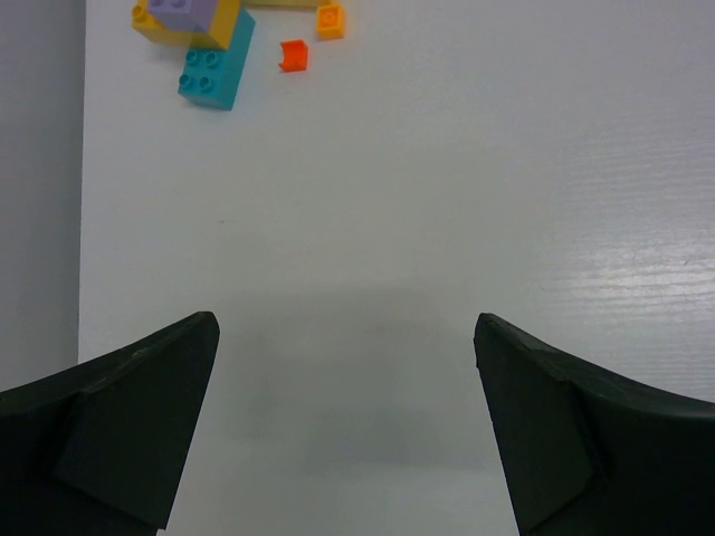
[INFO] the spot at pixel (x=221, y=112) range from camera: 11.7 inches.
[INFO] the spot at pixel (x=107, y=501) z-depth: 3.4 inches.
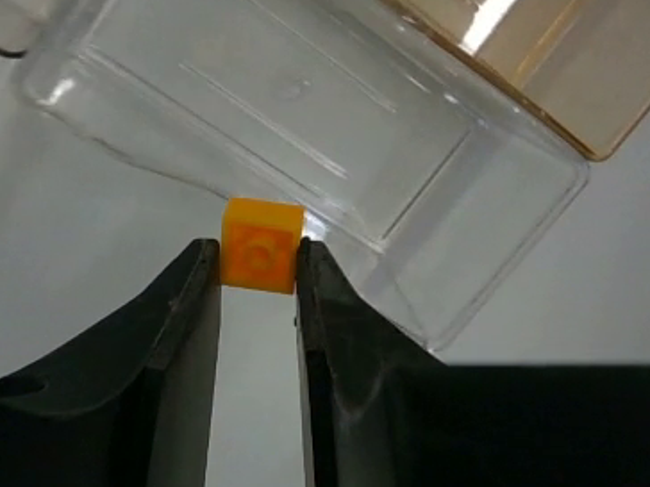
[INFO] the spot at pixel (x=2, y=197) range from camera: 9.9 inches.
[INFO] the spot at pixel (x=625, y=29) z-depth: 9.8 inches.
